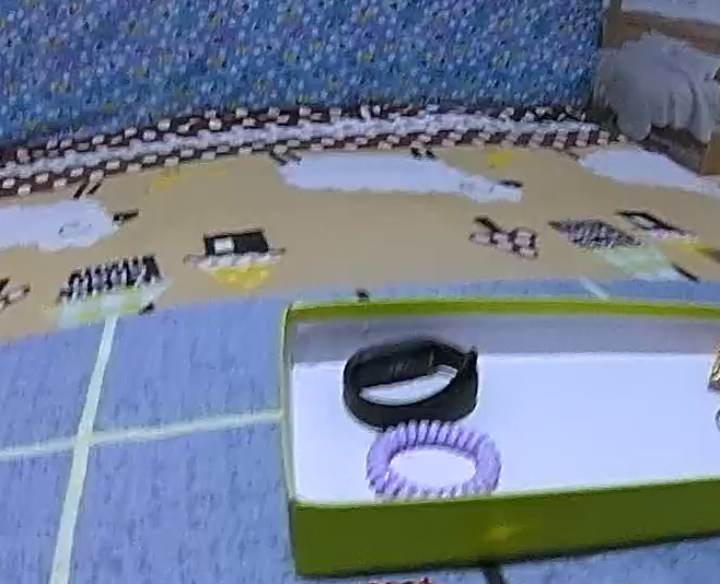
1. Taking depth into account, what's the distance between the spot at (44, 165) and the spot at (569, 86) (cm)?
113.6
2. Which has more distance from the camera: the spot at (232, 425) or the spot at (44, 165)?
spot at (44, 165)
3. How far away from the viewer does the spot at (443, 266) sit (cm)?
66.0
